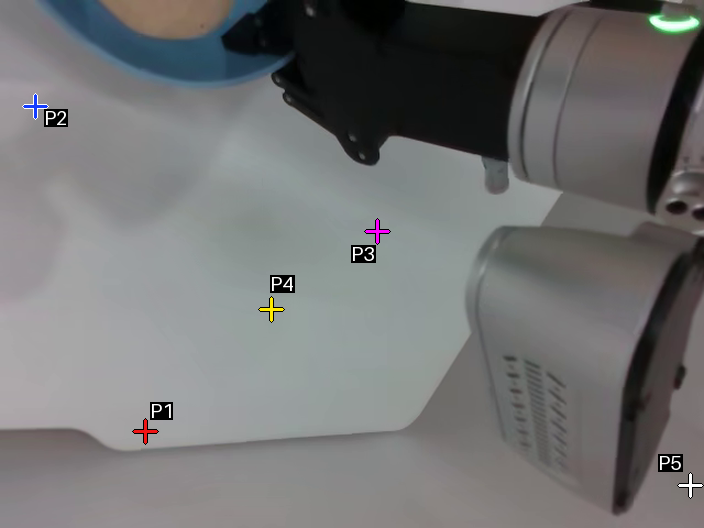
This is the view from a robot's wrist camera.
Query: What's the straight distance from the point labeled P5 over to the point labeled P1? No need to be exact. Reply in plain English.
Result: Straight-line distance, the point labeled P5 to the point labeled P1: 0.64m.
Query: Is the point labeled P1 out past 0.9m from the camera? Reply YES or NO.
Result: NO
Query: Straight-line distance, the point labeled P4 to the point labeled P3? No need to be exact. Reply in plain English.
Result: The distance of the point labeled P4 from the point labeled P3 is about 0.11m.
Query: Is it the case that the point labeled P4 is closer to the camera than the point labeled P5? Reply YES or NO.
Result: YES
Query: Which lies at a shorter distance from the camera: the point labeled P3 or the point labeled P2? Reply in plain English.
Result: From the camera's viewpoint, the closer of the point labeled P3 and the point labeled P2 is the point labeled P2.
